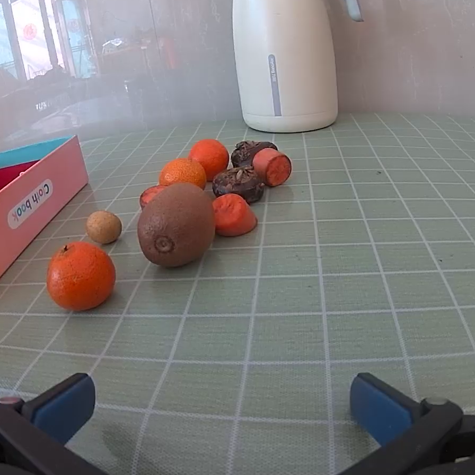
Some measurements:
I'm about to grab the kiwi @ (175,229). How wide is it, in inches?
1.8

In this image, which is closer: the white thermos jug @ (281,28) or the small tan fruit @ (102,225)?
small tan fruit

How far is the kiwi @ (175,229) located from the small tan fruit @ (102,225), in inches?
3.3

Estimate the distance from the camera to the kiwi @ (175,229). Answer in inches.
8.8

